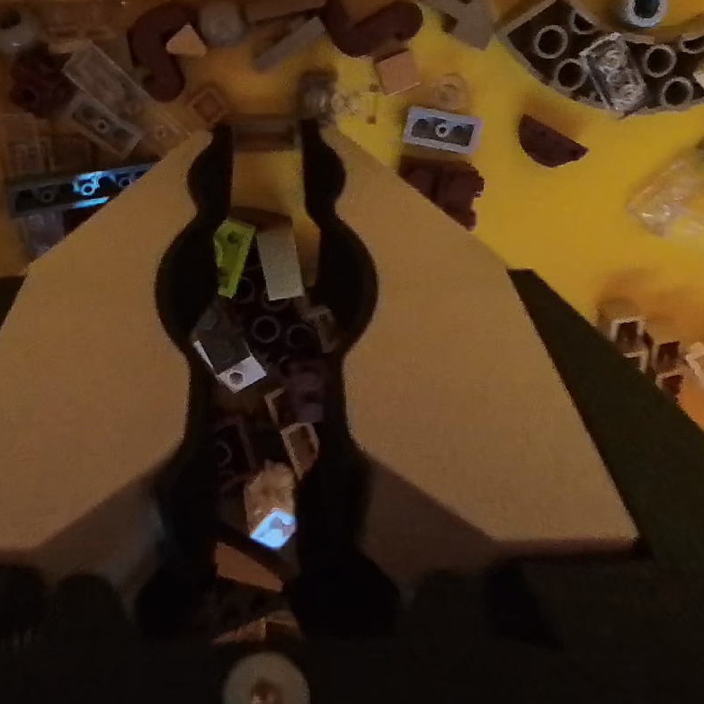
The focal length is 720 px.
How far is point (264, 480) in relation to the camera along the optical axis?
17.3 centimetres

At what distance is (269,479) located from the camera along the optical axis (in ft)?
0.571

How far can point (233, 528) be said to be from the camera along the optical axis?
0.601 feet

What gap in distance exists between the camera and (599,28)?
0.139m

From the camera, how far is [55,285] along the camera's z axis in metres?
0.090

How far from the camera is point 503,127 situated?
0.512ft

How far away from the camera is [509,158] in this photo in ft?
0.525
